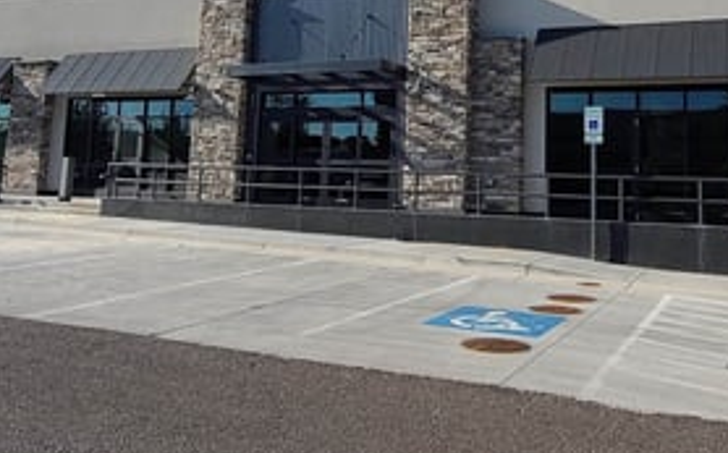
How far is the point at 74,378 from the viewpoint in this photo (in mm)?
6171

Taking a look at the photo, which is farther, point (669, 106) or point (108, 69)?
point (108, 69)

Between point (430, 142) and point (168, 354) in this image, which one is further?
point (430, 142)

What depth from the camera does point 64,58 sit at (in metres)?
24.8

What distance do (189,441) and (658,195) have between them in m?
15.2

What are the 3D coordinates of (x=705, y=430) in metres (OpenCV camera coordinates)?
(2.28, 1.34, 5.45)

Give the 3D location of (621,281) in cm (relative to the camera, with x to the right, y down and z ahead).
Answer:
(427, 87, 1325)

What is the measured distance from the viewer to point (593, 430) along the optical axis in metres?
5.33

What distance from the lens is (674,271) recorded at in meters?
14.8

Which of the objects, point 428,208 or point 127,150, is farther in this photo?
point 127,150

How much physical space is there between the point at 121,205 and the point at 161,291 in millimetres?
10612

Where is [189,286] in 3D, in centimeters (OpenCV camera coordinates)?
(-247, 82, 1132)

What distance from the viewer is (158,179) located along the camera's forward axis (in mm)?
23109

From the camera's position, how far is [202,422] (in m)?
5.20

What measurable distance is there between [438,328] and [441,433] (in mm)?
3831

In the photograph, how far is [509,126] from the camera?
18588 millimetres

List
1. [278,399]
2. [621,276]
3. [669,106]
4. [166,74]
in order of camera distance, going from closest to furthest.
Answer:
[278,399], [621,276], [669,106], [166,74]

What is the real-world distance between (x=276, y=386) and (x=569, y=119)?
1411 cm

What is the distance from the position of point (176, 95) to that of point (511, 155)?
1044 cm

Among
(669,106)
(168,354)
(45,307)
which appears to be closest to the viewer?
(168,354)

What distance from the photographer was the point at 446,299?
11.1 meters

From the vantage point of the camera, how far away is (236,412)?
5.44 metres

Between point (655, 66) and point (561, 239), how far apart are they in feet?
14.3
